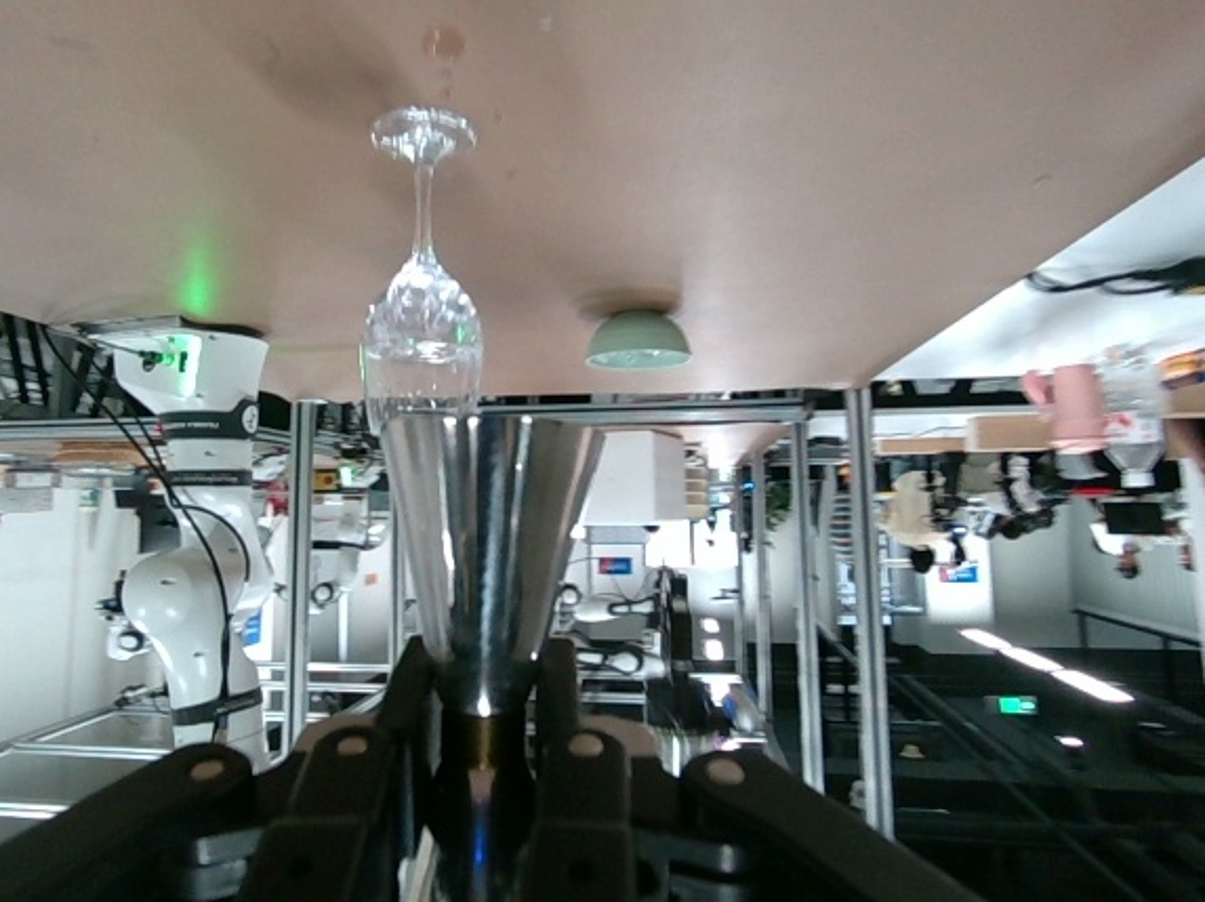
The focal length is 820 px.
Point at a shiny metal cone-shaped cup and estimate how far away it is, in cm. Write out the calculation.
Pixel: (486, 486)
Endpoints: (483, 716), (491, 415)
Size in pixels = √((491 − 483)² + (716 − 415)²) = 301 px
Actual size ≈ 4.9 cm
Distance from the camera = focal length × actual size / size in pixels = 820 × 4.9 / 301 = 13.3 cm
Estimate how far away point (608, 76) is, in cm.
46.1
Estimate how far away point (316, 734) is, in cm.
12.4
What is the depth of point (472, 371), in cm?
57.7
